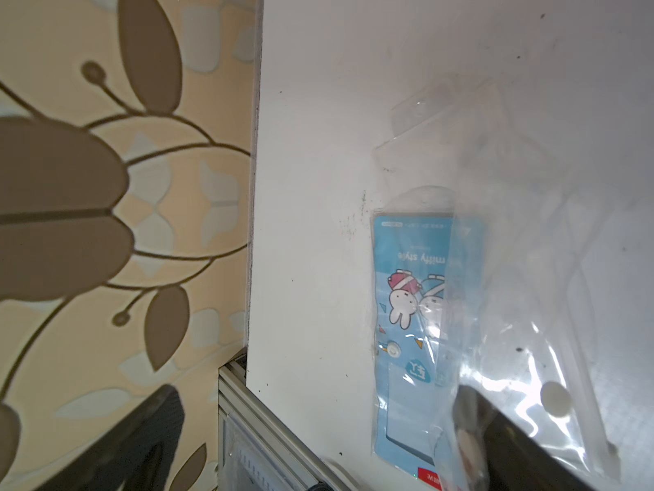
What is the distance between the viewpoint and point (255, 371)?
39.0 centimetres

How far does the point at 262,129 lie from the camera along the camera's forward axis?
308 millimetres

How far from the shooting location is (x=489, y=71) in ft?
0.565

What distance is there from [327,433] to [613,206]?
12.54 inches

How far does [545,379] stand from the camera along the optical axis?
7.07 inches

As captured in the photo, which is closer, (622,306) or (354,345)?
(622,306)

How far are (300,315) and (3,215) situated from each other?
10.39 inches

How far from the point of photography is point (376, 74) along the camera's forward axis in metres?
0.216

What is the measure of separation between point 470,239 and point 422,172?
5.6 cm

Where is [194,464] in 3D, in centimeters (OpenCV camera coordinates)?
(-22.3, 34.4, 45.0)

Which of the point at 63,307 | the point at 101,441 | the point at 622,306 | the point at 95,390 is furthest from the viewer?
the point at 95,390

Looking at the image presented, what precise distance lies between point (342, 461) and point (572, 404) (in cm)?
23.5

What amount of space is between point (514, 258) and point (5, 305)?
1.265 feet

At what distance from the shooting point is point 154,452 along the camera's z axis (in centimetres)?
8.0

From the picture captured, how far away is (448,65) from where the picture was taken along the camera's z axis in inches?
7.29

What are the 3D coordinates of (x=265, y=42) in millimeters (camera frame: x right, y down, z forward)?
(-64, -198, 282)

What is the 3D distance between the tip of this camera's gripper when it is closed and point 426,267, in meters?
0.146

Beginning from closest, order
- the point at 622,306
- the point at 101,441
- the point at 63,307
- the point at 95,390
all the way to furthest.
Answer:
the point at 101,441, the point at 622,306, the point at 63,307, the point at 95,390

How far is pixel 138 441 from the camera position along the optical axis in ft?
0.236

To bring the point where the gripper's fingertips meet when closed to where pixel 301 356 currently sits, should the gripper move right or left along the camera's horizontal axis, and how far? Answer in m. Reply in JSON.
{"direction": "left", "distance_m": 0.027}

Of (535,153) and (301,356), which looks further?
(301,356)

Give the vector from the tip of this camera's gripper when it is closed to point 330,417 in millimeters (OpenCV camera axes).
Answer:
(7, 132, 216)

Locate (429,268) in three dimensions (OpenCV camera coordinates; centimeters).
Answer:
(7.8, 1.6, 21.1)

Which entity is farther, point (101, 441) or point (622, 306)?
point (622, 306)

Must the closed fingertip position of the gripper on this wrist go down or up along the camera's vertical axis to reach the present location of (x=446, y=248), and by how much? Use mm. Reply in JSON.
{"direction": "up", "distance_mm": 48}

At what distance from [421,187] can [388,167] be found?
31 mm

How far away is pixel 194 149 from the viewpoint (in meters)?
0.299
